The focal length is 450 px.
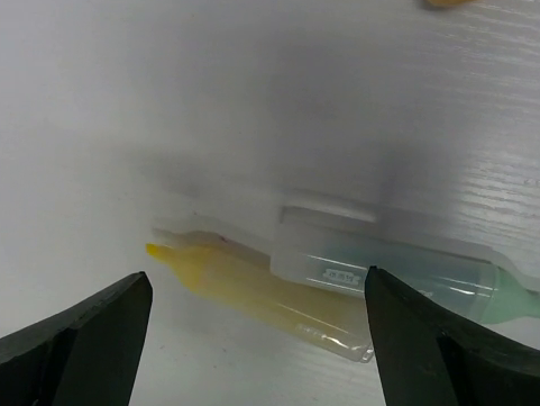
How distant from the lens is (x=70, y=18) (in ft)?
0.50

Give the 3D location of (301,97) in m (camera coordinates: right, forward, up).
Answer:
(0.010, 0.143, 0.034)

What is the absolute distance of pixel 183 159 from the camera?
6.57 inches

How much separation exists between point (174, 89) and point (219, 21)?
0.03m

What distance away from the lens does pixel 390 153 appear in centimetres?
14.4

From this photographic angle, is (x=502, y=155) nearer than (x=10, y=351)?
No

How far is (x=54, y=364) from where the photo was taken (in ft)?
0.27

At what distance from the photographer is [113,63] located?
155mm

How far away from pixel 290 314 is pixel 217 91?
0.310 ft

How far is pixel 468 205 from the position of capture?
0.476 ft

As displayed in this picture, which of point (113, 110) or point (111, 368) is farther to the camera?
point (113, 110)

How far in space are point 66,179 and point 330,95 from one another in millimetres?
118

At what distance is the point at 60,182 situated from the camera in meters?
0.19

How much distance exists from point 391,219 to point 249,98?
6.4cm

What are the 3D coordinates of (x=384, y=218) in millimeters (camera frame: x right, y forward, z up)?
(40, 156, -6)

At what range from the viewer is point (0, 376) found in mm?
67

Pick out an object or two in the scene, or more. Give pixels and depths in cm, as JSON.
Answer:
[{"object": "uncapped yellow marker", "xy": [249, 288], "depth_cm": 18.4}, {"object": "uncapped pale green marker", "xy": [439, 276], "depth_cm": 15.3}]

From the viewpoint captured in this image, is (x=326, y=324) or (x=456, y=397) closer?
(x=456, y=397)
